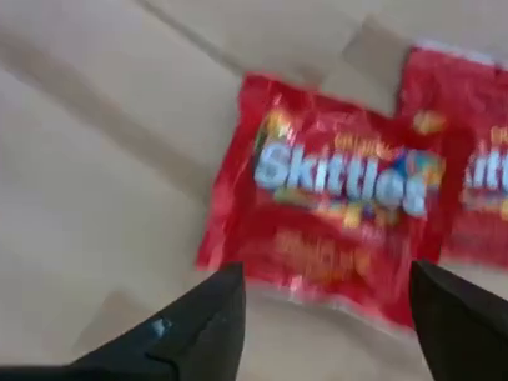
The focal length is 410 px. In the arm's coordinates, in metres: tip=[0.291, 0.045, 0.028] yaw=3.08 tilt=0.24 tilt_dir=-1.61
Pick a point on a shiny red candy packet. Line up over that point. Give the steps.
Shiny red candy packet: at (336, 185)
Where the gripper would land: (330, 255)
Offset right in the picture ≈ 0.002 m
Offset up in the picture ≈ 0.025 m
Picture right, in the arm's axes = (cos(yaw), sin(yaw)) = (cos(3.08), sin(3.08)) = (-0.998, 0.062)
Picture up, in the arm's axes = (-sin(yaw), cos(yaw)) = (-0.062, -0.998)
Move = offset right × picture right + offset up × picture up = 0.002 × (-0.998, 0.062) + 0.025 × (-0.062, -0.998) = (-0.004, -0.025) m
Goal = tip + move = (0.291, 0.045) + (-0.004, -0.025) = (0.287, 0.020) m
Distance to move = √((-0.004)² + (-0.025)²) = 0.025 m
Lined up to begin with (within 0.02 m)? 0.025 ≥ 0.02, so no
